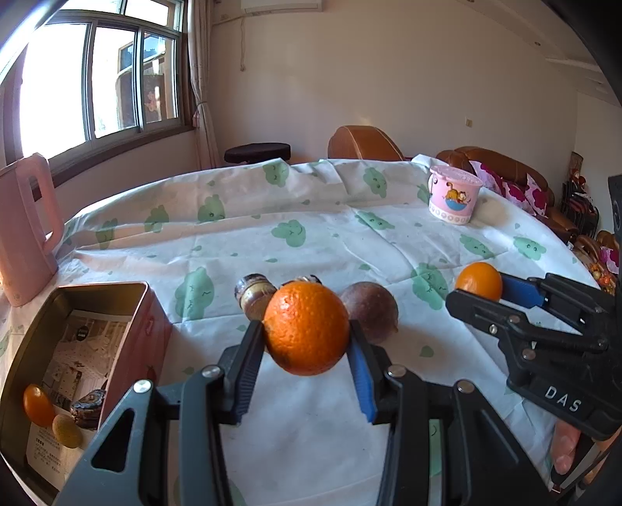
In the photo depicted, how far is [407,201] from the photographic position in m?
0.404

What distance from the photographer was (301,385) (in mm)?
146

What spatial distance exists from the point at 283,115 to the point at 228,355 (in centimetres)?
248.9

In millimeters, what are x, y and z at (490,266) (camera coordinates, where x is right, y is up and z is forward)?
(122, 0, 121)

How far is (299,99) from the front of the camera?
193.3 centimetres

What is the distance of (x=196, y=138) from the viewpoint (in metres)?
1.860

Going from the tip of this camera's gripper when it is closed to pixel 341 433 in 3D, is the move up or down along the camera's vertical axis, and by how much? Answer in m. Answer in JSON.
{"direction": "down", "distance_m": 0.067}

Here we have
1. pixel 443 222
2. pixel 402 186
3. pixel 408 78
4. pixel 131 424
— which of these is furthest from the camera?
pixel 408 78

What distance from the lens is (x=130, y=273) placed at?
237mm

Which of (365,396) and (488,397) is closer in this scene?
(365,396)

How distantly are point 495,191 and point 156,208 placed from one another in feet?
7.834

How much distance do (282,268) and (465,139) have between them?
9.708 ft

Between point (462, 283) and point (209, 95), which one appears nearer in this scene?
point (462, 283)

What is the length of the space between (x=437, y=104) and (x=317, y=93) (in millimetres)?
1292

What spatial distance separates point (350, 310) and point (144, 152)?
1780 millimetres

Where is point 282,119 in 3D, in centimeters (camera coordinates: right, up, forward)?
(-21.8, 147.7, 205.3)

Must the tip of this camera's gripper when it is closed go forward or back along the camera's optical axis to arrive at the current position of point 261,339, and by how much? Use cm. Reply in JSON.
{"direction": "back", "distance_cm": 2.6}

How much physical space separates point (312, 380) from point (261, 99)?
2.525 meters

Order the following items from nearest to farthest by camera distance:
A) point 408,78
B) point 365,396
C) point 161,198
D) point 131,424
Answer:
point 131,424, point 365,396, point 161,198, point 408,78

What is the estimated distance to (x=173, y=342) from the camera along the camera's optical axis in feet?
0.551

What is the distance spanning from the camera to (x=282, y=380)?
14.9 centimetres

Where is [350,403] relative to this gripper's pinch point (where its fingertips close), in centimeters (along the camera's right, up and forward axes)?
(3.1, -5.4, 0.4)

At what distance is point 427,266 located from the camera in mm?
244

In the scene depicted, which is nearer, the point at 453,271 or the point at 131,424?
the point at 131,424

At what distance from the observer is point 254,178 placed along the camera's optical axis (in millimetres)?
363

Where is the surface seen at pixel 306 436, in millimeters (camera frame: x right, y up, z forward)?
(1, -102, 117)

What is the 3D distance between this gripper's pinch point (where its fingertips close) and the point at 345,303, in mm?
40
